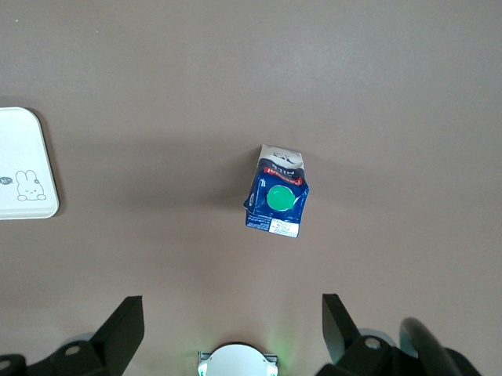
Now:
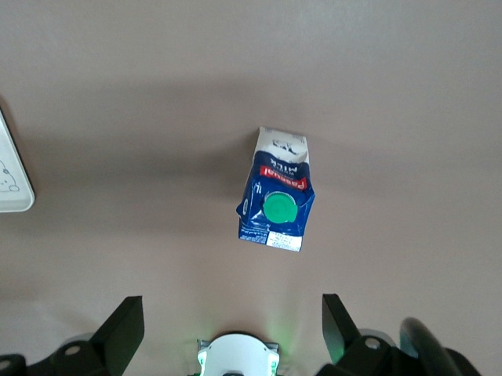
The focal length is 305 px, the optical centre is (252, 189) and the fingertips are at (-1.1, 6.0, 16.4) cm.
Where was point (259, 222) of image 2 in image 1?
[263, 210]
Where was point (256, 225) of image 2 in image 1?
[260, 214]
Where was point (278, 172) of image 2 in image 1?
[279, 173]
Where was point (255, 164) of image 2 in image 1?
[259, 166]
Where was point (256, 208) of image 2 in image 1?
[261, 198]
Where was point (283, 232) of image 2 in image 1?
[283, 219]
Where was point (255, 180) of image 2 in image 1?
[260, 176]
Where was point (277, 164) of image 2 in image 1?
[277, 168]
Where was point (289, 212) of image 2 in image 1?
[288, 201]
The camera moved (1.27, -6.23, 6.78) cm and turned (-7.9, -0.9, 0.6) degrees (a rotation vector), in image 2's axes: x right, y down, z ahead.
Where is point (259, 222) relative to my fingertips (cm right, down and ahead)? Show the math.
Match in image 1: (263, 210)
Lens distortion: small
Without the rotation = (263, 210) rotated by (7.9, 0.9, -0.6) degrees = (268, 168)
Shift in y = 168 − 222 = -54 px
Pixels from centre = 168 − 189 = -21 px
Depth = (focal length × move down − pixels from centre × move ahead) ÷ shift = (305 × (-6.23) − (-21) × 6.78) ÷ (-54) = (-1900.15 − (-142.38)) ÷ (-54) = -1757.77 ÷ (-54) = 32.6 cm
Right of the camera = (x − centre x) × depth ÷ focal length = (259 − 252) × 32.6 ÷ 305 = 0.7 cm
Down from the camera = (y − centre y) × depth ÷ focal length = (222 − 189) × 32.6 ÷ 305 = 3.5 cm
From the fingertips = (right, down, depth) − fingertips = (0.7, 3.5, 32.6) − (-1.1, 6.0, 16.4) = (1.8, -2.5, 16.2) cm
Is that point where the fingertips would close? no
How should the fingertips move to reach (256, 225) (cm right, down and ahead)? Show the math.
Match in image 1: (260, 214)
Lens distortion: small
Without the rotation = (260, 214) rotated by (7.9, 0.9, -0.6) degrees = (265, 172)
Shift in y = 172 − 225 = -53 px
Pixels from centre = 172 − 189 = -17 px
Depth = (focal length × move down − pixels from centre × move ahead) ÷ shift = (305 × (-6.23) − (-17) × 6.78) ÷ (-53) = (-1900.15 − (-115.26)) ÷ (-53) = -1784.89 ÷ (-53) = 33.7 cm
Right of the camera = (x − centre x) × depth ÷ focal length = (256 − 252) × 33.7 ÷ 305 = 0.4 cm
Down from the camera = (y − centre y) × depth ÷ focal length = (225 − 189) × 33.7 ÷ 305 = 4.0 cm
From the fingertips = (right, down, depth) − fingertips = (0.4, 4.0, 33.7) − (-1.1, 6.0, 16.4) = (1.5, -2.0, 17.3) cm
Is that point where the fingertips would close? no
